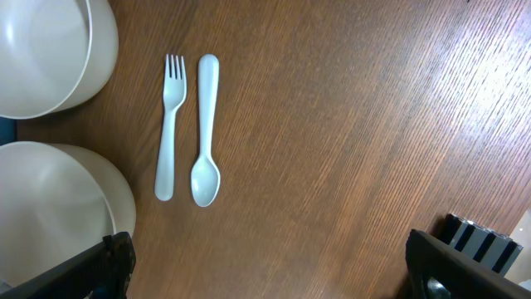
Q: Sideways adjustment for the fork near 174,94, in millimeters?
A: 97 mm left
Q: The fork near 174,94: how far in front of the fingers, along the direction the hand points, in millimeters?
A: 215 mm
